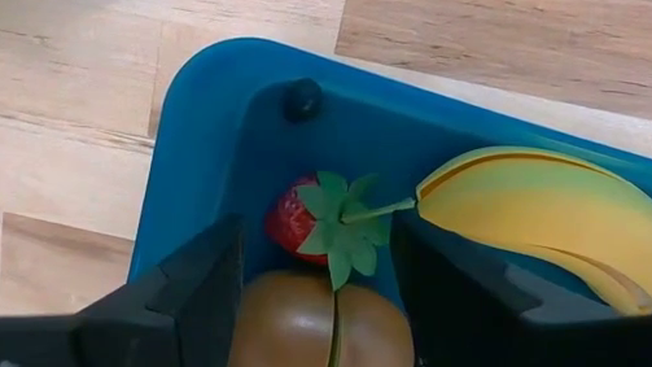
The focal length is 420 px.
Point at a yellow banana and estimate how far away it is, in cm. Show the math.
Position in the image: (534, 219)
Edges: (547, 261), (592, 165)
Size in pixels = √((592 - 547)² + (261 - 165)²) = 106 px
Actual size ≈ 3.3 cm
Distance from the camera = focal length · actual size / size in pixels = 420 · 3.3 / 106 = 13.1 cm
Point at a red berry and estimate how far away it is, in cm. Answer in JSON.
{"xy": [298, 219], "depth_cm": 13.7}
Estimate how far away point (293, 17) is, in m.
0.15
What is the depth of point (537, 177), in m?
0.13
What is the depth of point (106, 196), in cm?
16.8
